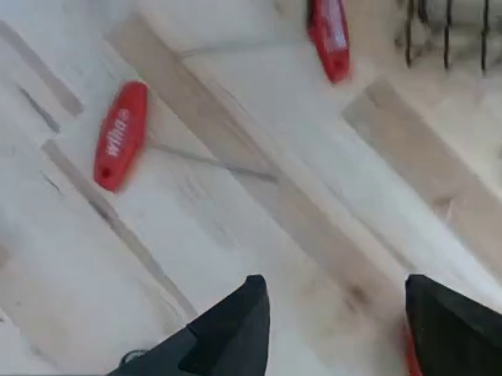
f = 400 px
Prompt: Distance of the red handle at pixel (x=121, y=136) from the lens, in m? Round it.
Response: 0.27

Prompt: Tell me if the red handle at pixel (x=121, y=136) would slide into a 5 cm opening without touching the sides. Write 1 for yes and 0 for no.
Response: 1

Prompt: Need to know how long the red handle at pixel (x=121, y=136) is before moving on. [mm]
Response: 78

